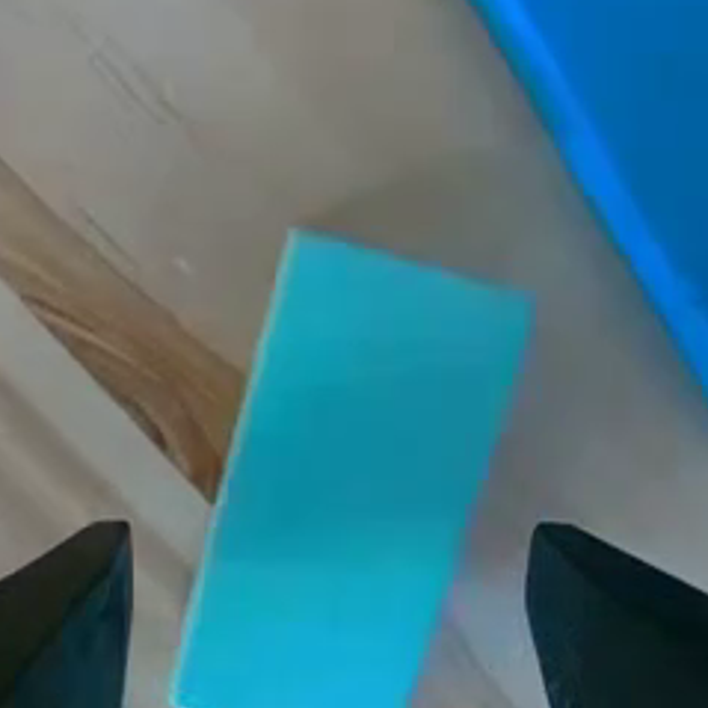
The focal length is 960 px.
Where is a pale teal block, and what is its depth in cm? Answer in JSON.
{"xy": [356, 490], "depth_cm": 11.0}
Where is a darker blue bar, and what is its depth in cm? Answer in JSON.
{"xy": [706, 164], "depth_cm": 10.3}
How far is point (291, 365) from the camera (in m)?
0.108
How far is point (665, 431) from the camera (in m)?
0.122
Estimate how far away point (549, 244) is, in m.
0.118
